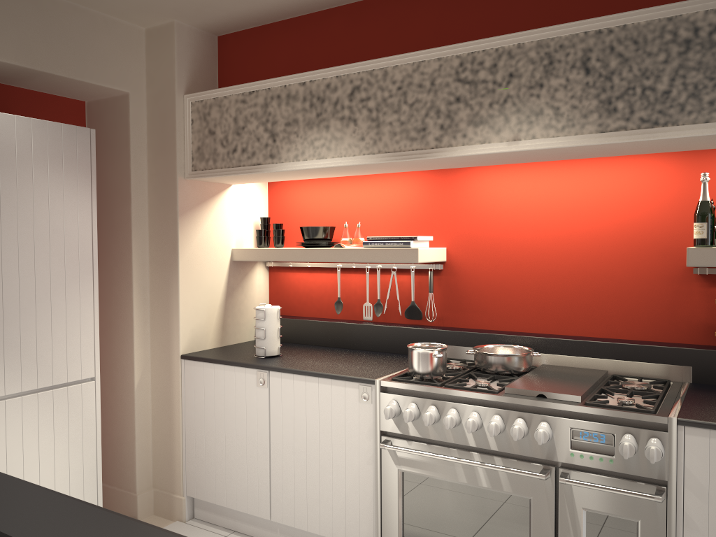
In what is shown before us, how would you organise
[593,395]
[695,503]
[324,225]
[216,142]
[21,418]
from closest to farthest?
1. [695,503]
2. [593,395]
3. [21,418]
4. [216,142]
5. [324,225]

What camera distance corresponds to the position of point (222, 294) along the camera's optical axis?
402 centimetres

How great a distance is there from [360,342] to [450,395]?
111cm

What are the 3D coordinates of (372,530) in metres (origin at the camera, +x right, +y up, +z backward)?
(0.07, -1.31, -3.06)

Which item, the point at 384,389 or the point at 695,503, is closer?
the point at 695,503

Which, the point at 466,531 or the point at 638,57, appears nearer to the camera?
the point at 638,57

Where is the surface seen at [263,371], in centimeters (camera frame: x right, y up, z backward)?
(-52, -59, -340)

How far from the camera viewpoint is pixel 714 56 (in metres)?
2.29

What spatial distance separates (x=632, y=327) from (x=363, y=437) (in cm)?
148

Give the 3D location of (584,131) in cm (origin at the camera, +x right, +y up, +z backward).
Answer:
(93, 54, -254)

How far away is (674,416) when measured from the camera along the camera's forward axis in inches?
92.1

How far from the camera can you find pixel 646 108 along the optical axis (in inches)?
95.0

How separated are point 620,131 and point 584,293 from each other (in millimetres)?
1076

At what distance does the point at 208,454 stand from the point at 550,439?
80.3 inches

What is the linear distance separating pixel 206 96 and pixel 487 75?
1720mm

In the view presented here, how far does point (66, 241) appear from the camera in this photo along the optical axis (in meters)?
3.06

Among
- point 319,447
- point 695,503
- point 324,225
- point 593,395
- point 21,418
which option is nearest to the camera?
point 695,503

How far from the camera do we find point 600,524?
2.49 metres

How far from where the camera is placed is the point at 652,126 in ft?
7.89

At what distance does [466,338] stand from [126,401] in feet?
6.93

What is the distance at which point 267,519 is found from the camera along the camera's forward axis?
3482 mm

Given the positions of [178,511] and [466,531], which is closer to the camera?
[466,531]

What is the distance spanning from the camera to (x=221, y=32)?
389 centimetres
